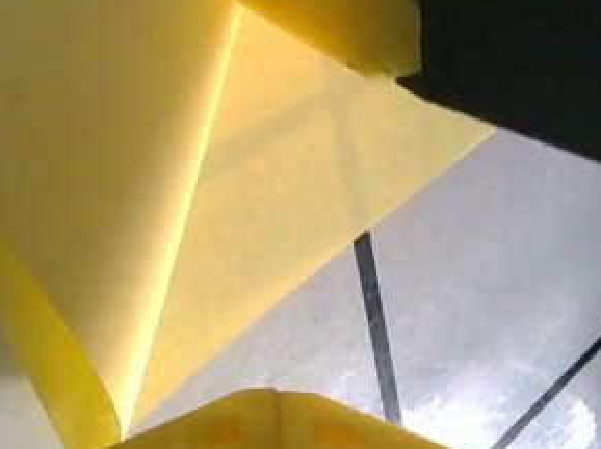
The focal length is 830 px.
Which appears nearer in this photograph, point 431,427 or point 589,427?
point 431,427

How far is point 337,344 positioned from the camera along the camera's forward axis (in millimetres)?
146

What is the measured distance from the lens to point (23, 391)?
0.11 metres

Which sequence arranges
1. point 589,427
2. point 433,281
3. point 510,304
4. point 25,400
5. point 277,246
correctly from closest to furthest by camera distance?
point 25,400 < point 277,246 < point 433,281 < point 510,304 < point 589,427

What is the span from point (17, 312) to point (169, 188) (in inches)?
0.98

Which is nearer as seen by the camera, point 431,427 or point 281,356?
point 281,356

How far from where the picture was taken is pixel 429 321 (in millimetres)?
162

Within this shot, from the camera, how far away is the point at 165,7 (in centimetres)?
10.2

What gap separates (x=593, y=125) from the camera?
0.08 metres

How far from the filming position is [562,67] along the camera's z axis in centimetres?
7.5

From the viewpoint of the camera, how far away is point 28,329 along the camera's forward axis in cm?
10.2

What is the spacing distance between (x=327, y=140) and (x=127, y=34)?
41mm

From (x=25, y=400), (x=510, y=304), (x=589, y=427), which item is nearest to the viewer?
(x=25, y=400)

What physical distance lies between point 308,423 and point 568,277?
0.13 metres

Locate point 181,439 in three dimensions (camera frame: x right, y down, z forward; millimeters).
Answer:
(-11, 20, 81)

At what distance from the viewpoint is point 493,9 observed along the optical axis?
0.243 ft

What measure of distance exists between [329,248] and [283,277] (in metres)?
0.01

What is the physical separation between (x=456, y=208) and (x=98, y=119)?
0.08 meters

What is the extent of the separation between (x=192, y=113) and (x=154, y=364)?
0.04 meters

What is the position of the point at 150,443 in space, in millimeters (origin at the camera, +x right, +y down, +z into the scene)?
(-14, 20, 80)

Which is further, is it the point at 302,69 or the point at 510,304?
the point at 510,304

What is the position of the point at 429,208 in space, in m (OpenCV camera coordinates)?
(0.023, -0.003, 0.153)

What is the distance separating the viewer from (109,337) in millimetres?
109
